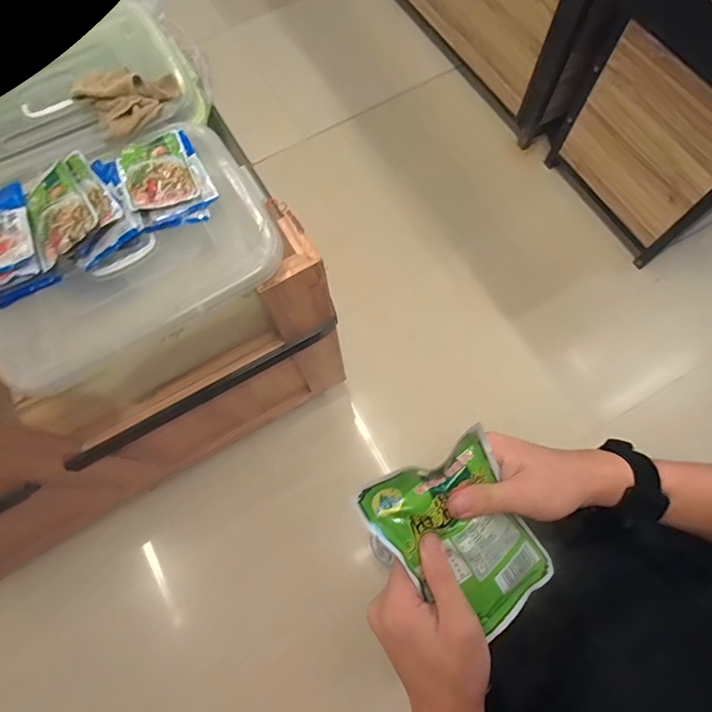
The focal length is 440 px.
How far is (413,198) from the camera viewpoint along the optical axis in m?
1.900

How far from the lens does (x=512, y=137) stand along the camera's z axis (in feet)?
5.872

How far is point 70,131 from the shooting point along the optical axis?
760 millimetres

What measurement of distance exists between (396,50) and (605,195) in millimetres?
1064

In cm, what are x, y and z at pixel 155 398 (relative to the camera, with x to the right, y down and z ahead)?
(-41.8, 8.8, 91.8)

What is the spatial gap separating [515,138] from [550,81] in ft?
0.891

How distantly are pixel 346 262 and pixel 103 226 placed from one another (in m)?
1.328

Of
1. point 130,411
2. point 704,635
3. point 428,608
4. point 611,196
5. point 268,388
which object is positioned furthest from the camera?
point 611,196

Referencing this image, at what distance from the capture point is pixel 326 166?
175.1 centimetres

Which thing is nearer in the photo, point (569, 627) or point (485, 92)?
point (569, 627)

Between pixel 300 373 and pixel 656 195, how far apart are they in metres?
1.316

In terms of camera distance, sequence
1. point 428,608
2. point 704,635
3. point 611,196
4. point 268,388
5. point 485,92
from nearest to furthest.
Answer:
point 428,608, point 704,635, point 268,388, point 611,196, point 485,92

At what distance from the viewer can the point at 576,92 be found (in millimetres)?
1467

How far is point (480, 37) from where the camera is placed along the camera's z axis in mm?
1649

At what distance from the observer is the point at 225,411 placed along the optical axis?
1120 mm

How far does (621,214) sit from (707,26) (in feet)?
2.130

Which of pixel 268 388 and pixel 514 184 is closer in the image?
pixel 268 388

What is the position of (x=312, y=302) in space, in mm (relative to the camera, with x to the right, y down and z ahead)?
(-82, -100, 826)

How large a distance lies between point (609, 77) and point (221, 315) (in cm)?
139.8

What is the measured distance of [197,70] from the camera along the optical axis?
852 millimetres

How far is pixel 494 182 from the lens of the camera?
1.877 meters

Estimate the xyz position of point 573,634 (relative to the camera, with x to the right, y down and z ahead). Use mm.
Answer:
(213, 273, 432)

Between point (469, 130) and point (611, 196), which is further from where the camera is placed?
point (469, 130)
